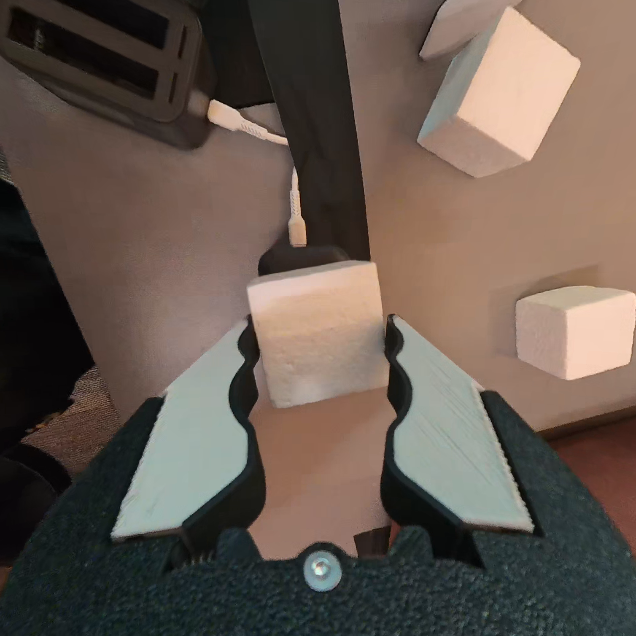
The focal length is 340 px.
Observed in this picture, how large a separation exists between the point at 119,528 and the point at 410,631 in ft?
0.167

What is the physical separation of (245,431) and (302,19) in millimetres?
229

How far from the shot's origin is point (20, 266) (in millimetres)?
295

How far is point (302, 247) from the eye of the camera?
0.699 ft

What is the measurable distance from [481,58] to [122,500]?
22.6cm

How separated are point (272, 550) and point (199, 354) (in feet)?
0.743

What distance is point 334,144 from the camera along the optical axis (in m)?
0.220

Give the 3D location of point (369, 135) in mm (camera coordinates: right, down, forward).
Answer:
(32, -110, 222)

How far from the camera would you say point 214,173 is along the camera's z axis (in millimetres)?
214

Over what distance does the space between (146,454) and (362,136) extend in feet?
0.703

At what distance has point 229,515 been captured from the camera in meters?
0.064

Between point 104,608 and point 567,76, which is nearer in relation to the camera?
point 104,608

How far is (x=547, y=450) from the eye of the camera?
73mm

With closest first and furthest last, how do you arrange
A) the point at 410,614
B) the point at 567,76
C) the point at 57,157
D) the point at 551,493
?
the point at 410,614 → the point at 551,493 → the point at 567,76 → the point at 57,157

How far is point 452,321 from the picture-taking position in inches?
9.95

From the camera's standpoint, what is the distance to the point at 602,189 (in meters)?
0.248

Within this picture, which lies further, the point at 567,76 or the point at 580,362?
the point at 580,362

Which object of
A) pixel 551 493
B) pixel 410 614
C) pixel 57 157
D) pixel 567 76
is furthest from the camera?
pixel 57 157

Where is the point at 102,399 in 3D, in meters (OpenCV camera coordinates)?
(-0.639, 0.249, 1.004)

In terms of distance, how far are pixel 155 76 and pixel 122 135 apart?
56 mm

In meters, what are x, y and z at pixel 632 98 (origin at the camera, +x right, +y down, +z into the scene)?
(0.211, -0.144, 0.239)

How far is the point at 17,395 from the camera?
29.9cm

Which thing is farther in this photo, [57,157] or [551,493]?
[57,157]
